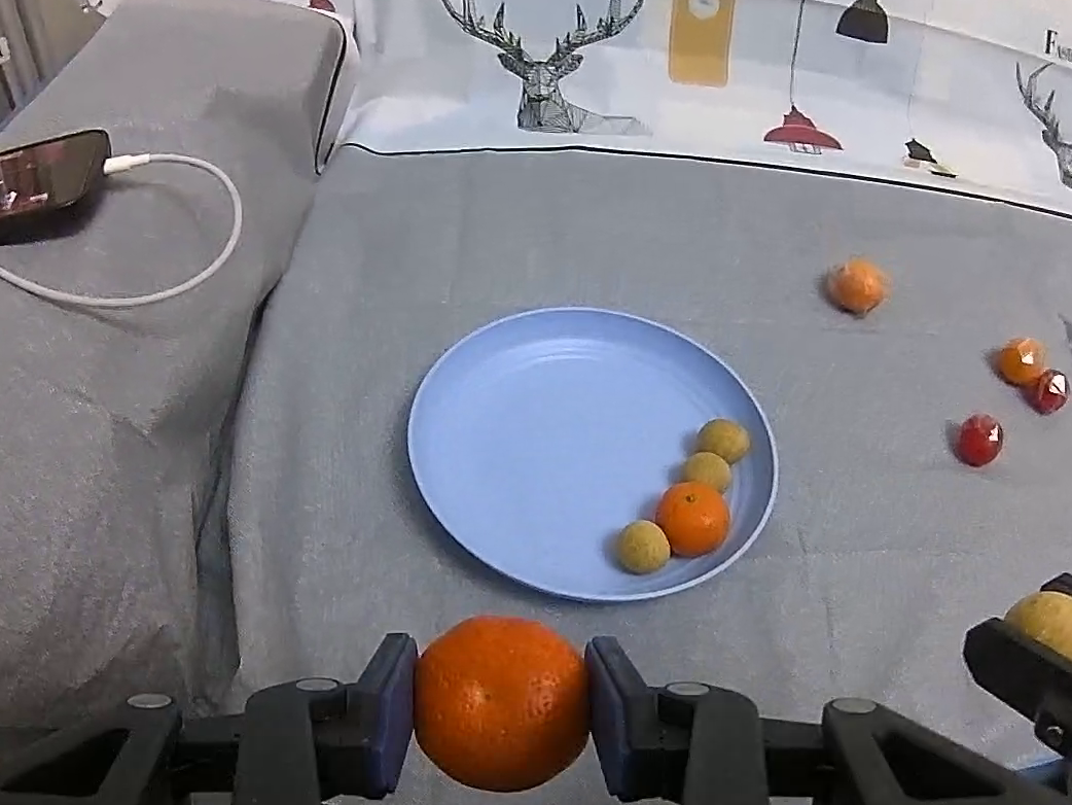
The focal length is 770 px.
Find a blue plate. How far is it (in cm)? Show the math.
Pixel: (552, 428)
Opposite edges: (409, 455), (775, 455)
Apparent size = 775 - 409 = 366 px
Actual size: about 19.8 cm
Depth = focal length * actual size / apparent size = 770 * 19.8 / 366 = 41.7 cm
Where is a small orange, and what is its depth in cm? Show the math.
Pixel: (694, 521)
Opposite edges: (675, 485), (712, 550)
Apparent size = sqrt((712 - 675)^2 + (550 - 485)^2) = 75 px
Actual size: about 3.8 cm
Depth = focal length * actual size / apparent size = 770 * 3.8 / 75 = 39.0 cm
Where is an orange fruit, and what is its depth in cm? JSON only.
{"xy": [501, 693], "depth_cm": 12.4}
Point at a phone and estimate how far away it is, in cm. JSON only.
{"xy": [32, 191], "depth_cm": 28.8}
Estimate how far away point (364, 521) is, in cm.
38.7
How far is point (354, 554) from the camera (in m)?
0.38
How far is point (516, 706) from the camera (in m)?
0.12
